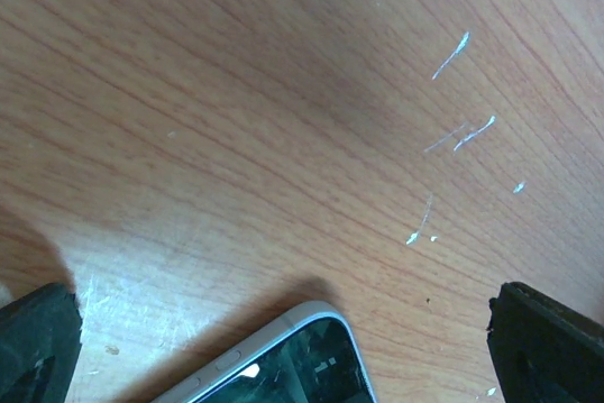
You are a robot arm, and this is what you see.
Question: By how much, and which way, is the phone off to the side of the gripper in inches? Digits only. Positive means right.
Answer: 0.2

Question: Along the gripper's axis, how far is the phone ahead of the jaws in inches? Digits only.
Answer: 0.5

